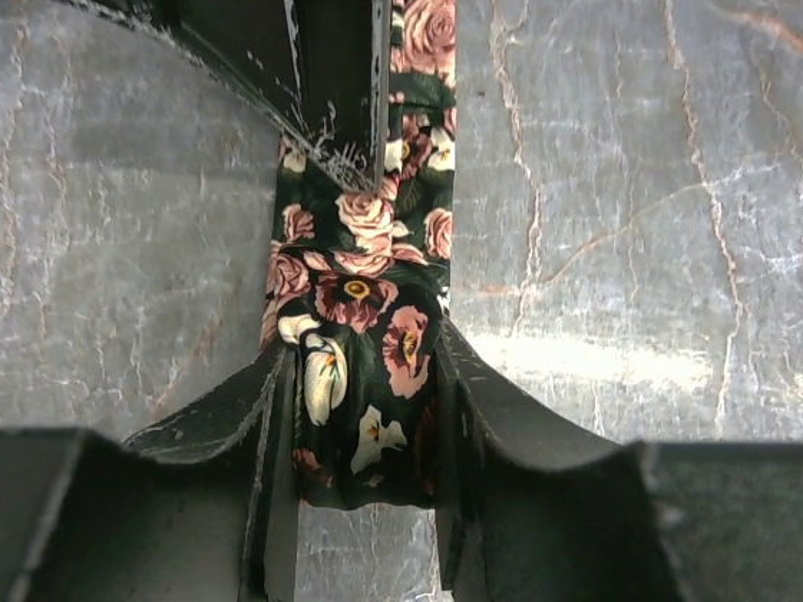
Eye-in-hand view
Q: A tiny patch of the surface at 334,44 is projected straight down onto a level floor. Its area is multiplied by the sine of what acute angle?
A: 33°
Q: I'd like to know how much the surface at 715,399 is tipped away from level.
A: 0°
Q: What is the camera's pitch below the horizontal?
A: 77°
